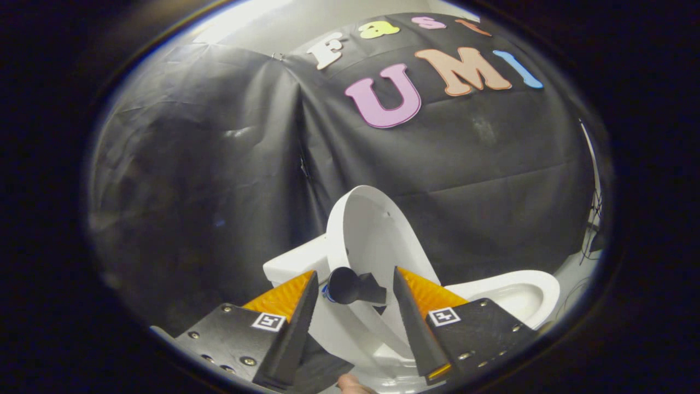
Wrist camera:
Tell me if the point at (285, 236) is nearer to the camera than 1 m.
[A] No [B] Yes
B
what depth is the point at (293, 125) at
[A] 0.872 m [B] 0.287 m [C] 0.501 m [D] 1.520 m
A
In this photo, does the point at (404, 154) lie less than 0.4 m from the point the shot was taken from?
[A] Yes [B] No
B
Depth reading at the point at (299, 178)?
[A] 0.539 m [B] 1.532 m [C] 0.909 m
C
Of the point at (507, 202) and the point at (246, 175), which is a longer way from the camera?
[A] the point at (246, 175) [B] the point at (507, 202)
A
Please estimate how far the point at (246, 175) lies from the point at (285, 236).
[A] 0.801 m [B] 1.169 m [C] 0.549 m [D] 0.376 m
D
